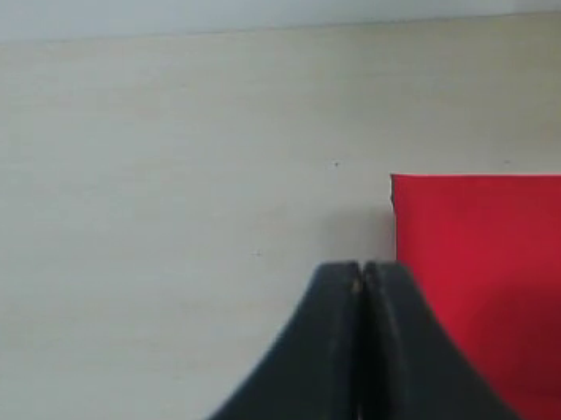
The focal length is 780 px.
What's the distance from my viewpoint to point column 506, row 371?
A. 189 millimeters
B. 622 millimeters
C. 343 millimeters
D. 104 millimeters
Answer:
C.
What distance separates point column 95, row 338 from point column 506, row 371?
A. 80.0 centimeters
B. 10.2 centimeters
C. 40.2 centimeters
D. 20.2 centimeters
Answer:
D.
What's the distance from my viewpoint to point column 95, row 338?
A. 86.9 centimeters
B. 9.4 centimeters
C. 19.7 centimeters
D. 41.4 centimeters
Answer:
D.
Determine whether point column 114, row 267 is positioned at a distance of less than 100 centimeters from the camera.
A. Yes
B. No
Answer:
A.
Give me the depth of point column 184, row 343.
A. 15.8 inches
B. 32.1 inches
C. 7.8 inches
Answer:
A.
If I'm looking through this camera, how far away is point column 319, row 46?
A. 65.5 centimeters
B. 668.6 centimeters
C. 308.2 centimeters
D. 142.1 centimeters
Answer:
A.
